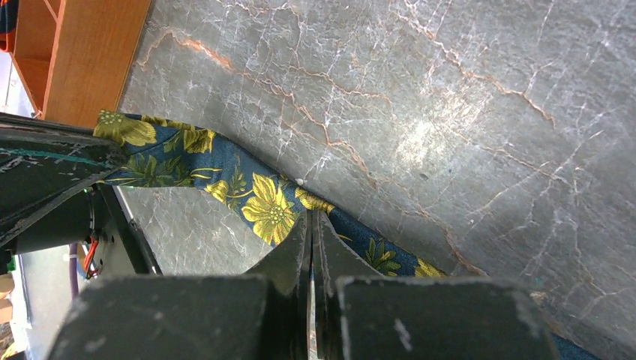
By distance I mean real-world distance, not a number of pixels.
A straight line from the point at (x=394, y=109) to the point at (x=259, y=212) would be 9 cm long.
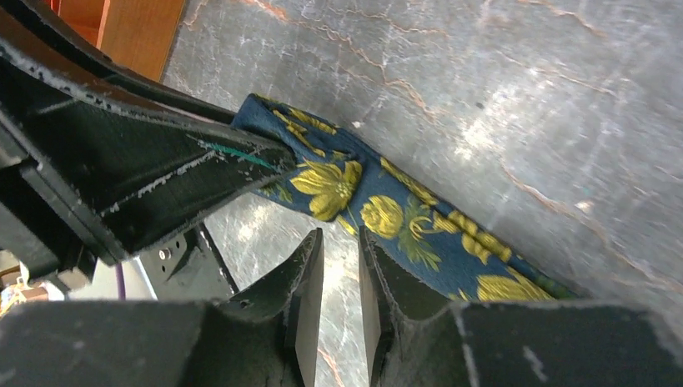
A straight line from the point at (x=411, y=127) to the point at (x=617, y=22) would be 8 cm long.
